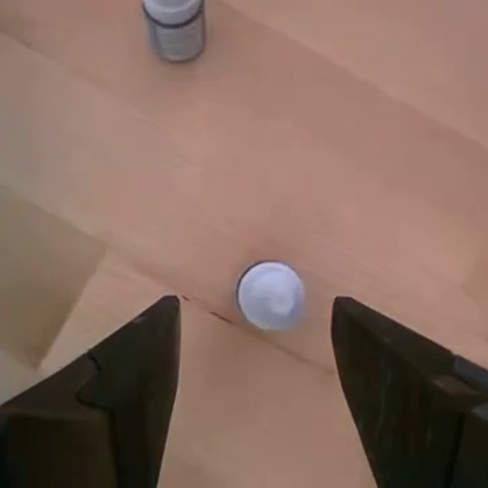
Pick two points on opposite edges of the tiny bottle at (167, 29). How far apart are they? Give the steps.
True span ≈ 1.8 cm
Opposite edges: (147, 29), (205, 29)
Span in pixels = 205 - 147 = 58 px
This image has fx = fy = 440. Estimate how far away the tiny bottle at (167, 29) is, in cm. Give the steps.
Depth = focal length × true span / span in pixels = 440 × 1.8 / 58 = 13.7 cm
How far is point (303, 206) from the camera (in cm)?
15.2
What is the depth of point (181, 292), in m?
0.149
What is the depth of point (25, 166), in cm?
15.3
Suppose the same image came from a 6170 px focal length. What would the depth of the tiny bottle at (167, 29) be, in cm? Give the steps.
Depth = focal length × true span / span in pixels = 6170 × 1.8 / 58 = 191.5 cm
